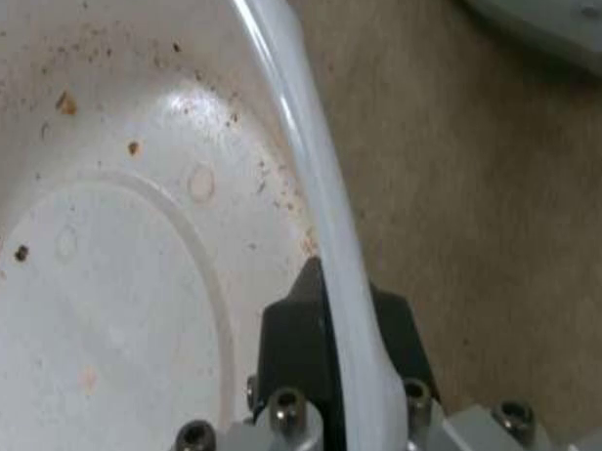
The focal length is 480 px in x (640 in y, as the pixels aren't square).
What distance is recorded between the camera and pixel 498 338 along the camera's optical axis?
64.1cm

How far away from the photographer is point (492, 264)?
2.127 ft

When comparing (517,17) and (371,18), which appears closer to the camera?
(517,17)

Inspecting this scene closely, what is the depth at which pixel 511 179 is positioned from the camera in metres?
0.644

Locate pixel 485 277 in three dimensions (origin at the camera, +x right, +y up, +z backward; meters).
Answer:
(0.250, -0.054, -0.651)

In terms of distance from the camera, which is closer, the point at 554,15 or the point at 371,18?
the point at 554,15

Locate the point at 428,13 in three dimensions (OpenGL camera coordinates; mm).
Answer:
(184, 230, -700)

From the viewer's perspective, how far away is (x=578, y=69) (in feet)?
2.019

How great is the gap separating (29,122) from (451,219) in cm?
57.5

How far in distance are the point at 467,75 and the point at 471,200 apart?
131 mm

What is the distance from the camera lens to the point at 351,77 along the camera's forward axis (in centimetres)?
74.7

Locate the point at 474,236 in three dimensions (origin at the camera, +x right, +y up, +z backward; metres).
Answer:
(0.238, -0.012, -0.660)

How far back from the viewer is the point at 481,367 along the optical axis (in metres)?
0.649

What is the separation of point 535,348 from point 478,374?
0.076 m

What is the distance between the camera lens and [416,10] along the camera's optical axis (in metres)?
0.708

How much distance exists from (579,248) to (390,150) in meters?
0.265

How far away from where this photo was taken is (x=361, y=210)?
0.730 m

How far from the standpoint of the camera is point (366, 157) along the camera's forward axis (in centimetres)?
73.0

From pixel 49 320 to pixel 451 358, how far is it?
0.576 meters

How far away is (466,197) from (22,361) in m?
0.588
